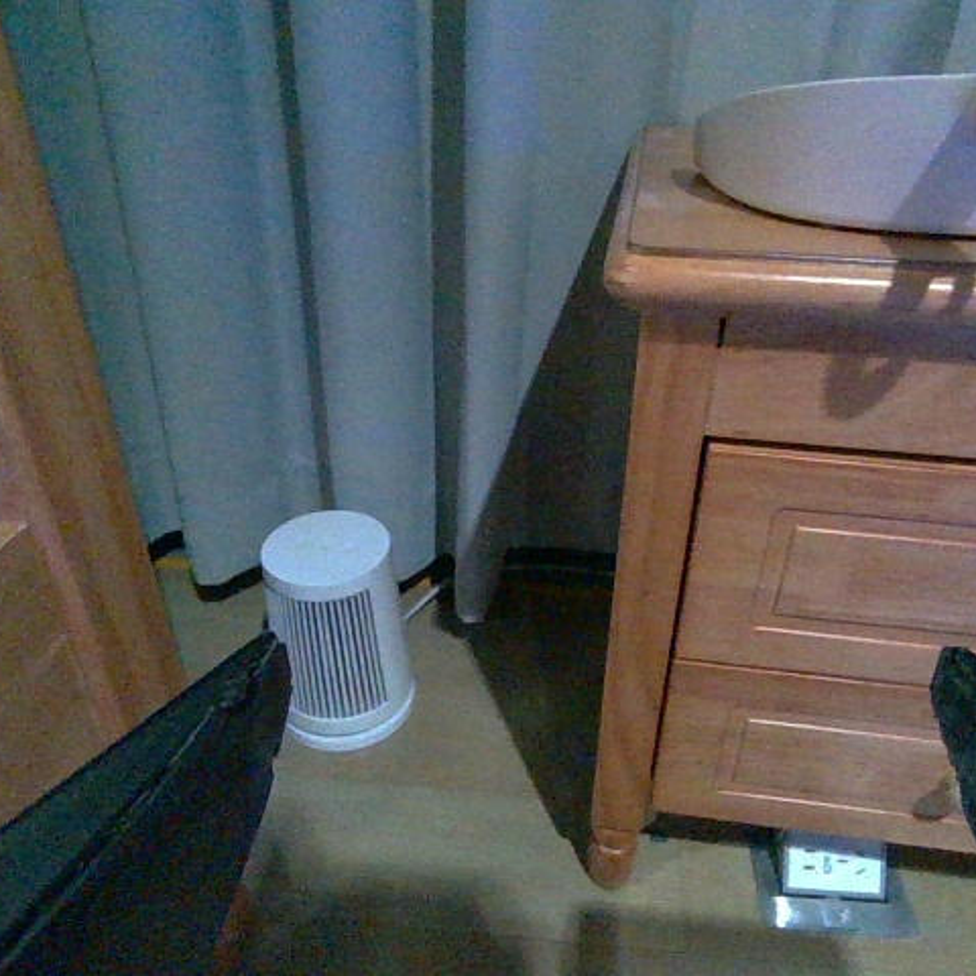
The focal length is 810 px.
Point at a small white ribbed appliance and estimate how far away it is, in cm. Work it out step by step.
Location: (336, 625)
Edges: (317, 512), (357, 747)
Size in pixels = sqrt((357 - 317)^2 + (747 - 512)^2) = 238 px
Real size: about 22.4 cm
Depth = focal length * real size / size in pixels = 810 * 22.4 / 238 = 76.2 cm
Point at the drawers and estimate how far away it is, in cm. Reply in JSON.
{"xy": [905, 592], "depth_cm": 41.9}
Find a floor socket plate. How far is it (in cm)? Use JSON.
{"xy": [834, 875], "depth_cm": 61.9}
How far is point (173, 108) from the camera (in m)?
0.608
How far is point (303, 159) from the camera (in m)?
0.677
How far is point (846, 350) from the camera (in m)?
0.360
